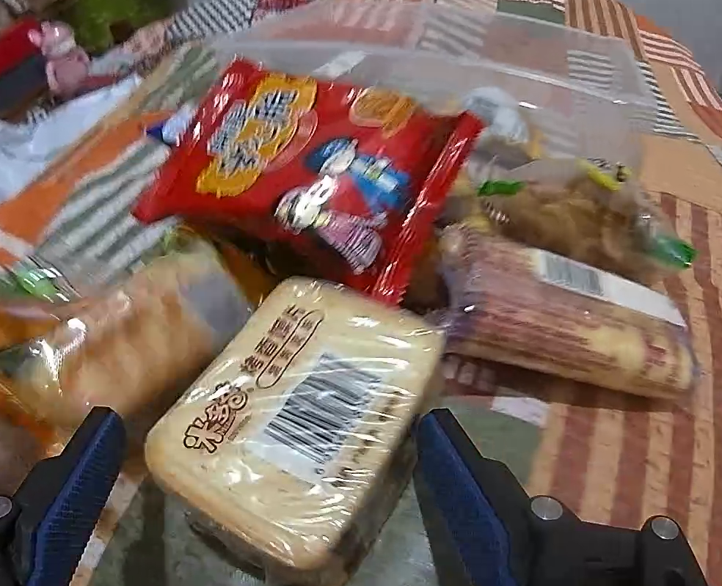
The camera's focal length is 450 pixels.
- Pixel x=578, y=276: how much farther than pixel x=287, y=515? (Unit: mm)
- about 54 mm
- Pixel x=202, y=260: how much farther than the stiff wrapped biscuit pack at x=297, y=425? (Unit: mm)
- about 37 mm
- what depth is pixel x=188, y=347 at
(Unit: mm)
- about 129 mm
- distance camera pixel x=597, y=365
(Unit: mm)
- about 123 mm
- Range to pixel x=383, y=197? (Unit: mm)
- about 134 mm
